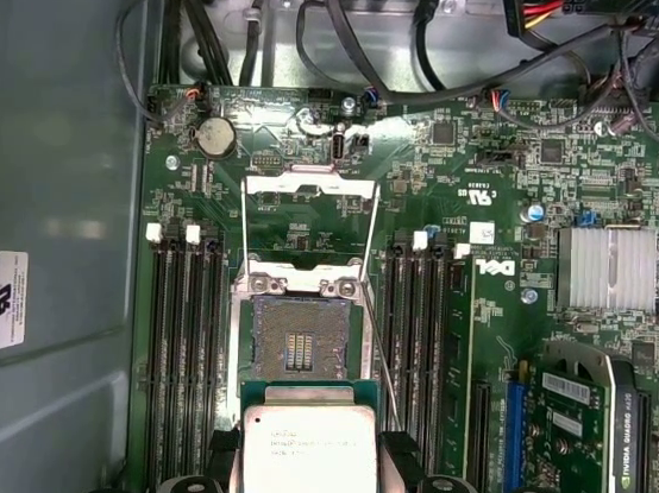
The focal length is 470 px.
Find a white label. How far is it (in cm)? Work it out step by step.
Location: (10, 315)
Edge pixels: (8, 345), (12, 252)
Size in pixels = sqrt((12 - 8)^2 + (345 - 252)^2) = 93 px
True size: about 3.0 cm
Depth = focal length * true size / size in pixels = 470 * 3.0 / 93 = 15.2 cm
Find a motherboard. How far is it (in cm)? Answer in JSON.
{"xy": [332, 235], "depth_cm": 25.4}
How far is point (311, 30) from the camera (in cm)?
27.3
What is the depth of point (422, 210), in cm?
25.3
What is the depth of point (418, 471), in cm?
12.1
